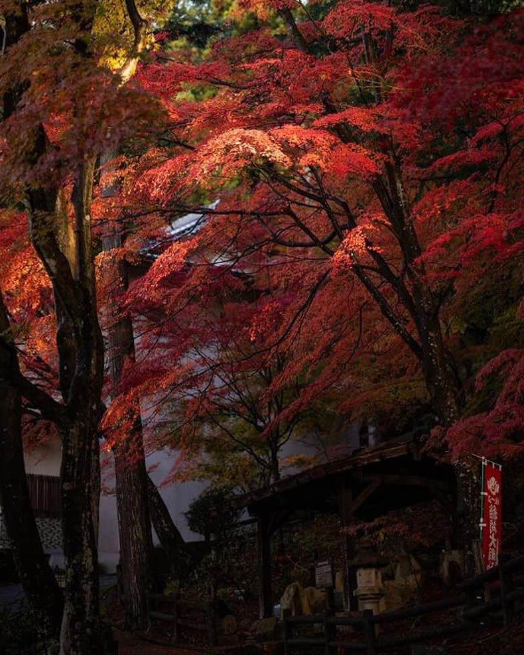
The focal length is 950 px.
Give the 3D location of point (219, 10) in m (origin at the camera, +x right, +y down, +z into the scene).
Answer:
(-1.48, -10.92, 32.54)

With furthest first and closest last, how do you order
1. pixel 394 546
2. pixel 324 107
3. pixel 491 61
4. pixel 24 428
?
pixel 24 428
pixel 394 546
pixel 324 107
pixel 491 61

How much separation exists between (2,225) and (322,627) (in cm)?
800

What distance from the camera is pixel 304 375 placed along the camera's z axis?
21.5 metres

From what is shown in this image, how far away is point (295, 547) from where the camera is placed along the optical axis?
71.3ft

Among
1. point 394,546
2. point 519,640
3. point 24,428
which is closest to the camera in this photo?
point 519,640

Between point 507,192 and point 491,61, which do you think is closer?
point 491,61

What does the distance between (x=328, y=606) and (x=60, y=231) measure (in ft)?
28.6

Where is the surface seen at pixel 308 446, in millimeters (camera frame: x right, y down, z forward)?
(1188, 3018, 24220)

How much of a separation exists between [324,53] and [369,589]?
11.1 meters

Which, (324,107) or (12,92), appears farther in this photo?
(324,107)

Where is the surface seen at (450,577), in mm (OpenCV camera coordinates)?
(3075, 4066, 15578)

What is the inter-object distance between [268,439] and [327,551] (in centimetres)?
279

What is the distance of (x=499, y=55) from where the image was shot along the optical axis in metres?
7.57

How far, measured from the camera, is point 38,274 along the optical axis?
49.3 feet

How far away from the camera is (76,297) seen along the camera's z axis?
35.2 feet

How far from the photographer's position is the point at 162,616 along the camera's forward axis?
1869 cm

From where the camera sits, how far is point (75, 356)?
35.9 feet

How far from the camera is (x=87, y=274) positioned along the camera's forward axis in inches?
434

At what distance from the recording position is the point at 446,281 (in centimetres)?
1328

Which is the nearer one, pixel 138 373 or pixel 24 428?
pixel 138 373

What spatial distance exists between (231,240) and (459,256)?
356cm

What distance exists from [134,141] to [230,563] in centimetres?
973
